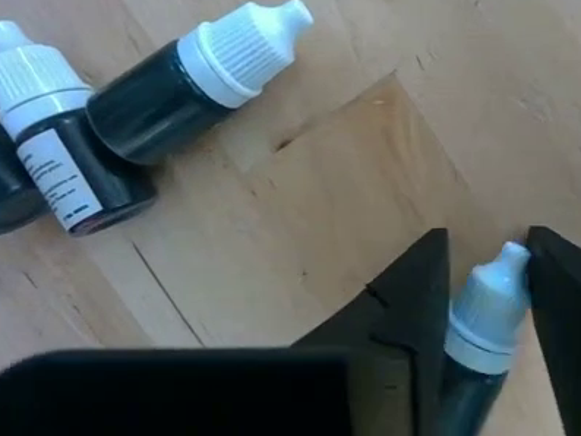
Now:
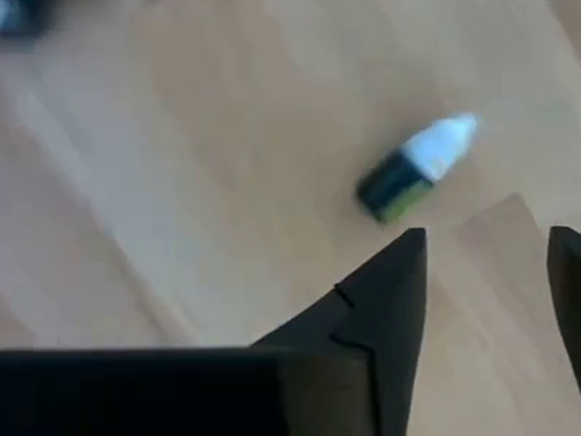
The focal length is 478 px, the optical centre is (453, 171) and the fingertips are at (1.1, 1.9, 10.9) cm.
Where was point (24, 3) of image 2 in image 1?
[124, 182]
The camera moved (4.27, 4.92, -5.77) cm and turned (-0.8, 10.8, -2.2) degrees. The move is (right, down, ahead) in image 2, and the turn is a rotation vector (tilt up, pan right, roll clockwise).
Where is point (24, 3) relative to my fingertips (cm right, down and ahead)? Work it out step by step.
Match in image 1: (124, 182)
Lens distortion: small
Corrected for the turn = (124, 182) rotated by (0.8, -10.8, 2.2) degrees = (-31, 160)
Shift in y = 160 - 3 = 157 px
Pixels from centre = 160 - 171 = -11 px
Depth = (focal length * move down - pixels from centre * move ahead) / shift = (478 * 4.92 - (-11) * (-5.77)) / 157 = (2351.76 - 63.47) / 157 = 2288.29 / 157 = 14.6 cm
Right of the camera ≈ -13.3 cm
Down from the camera ≈ -5.2 cm
Offset = (right, down, depth) - fingertips = (-13.3, -5.2, 14.6) - (1.1, 1.9, 10.9) = (-14.4, -7.1, 3.7) cm
Between the fingers? no
